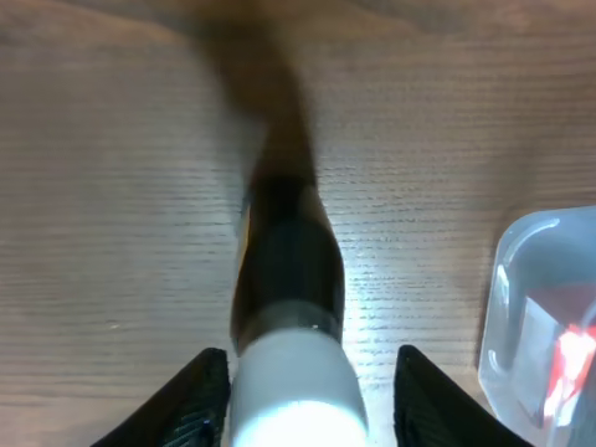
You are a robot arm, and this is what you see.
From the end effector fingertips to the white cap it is 0.9 inches.
